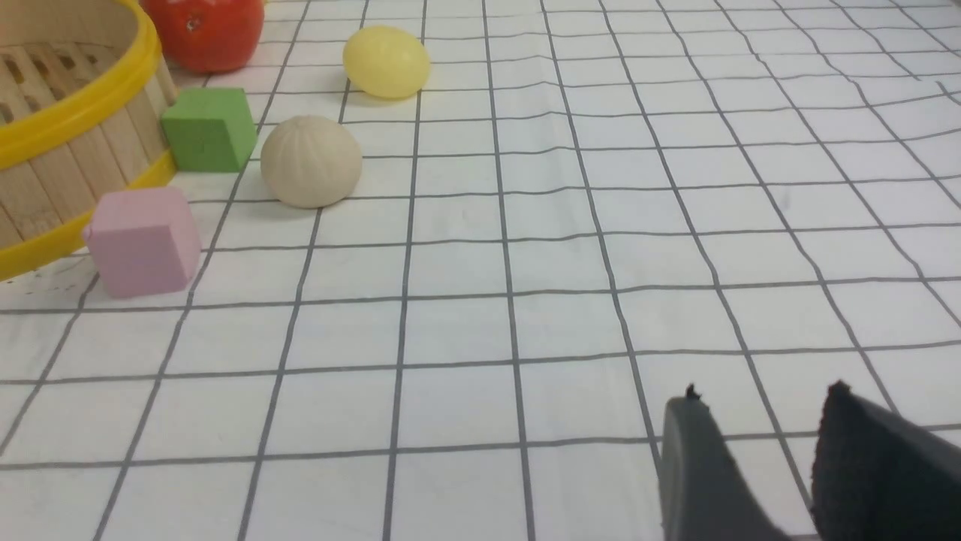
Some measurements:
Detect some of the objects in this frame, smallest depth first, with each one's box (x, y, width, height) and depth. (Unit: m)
pink cube: [83, 187, 118, 111], 0.293 m
yellow round object: [0, 0, 176, 280], 0.306 m
beige round object: [261, 116, 101, 92], 0.341 m
green cube: [161, 88, 97, 84], 0.367 m
yellow wooden bowl: [0, 0, 177, 279], 0.409 m
yellow round object: [342, 26, 88, 73], 0.427 m
red round object: [142, 0, 122, 74], 0.436 m

